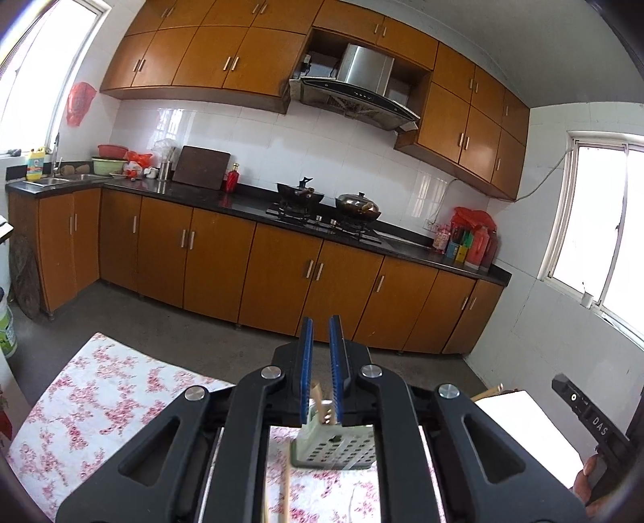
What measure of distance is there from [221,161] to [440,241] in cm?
185.7

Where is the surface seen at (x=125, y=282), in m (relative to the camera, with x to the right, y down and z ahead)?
(-1.338, 0.141, 1.308)

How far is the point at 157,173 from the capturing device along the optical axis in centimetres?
154.1

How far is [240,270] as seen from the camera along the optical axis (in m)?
1.365

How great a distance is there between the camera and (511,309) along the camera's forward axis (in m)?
1.501

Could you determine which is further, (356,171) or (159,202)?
(356,171)

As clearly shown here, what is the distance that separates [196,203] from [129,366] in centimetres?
109.3

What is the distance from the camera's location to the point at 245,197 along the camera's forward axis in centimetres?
167.0

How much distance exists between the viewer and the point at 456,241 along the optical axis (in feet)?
6.262

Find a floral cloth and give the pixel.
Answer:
[101,398]

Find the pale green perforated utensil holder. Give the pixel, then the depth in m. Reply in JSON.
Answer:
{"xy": [336, 449], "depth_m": 0.252}

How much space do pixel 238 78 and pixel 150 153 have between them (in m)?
0.961

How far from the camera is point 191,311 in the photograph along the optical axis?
142.1cm

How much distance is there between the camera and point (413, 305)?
1.558m

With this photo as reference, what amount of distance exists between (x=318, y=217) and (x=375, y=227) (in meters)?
0.618

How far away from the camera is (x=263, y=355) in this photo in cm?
135.8

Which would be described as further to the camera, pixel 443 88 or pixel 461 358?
pixel 461 358

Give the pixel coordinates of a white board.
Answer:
(519, 427)

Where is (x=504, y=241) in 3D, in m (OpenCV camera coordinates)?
(1.582, -0.170, 1.719)

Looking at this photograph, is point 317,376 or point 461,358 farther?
point 461,358
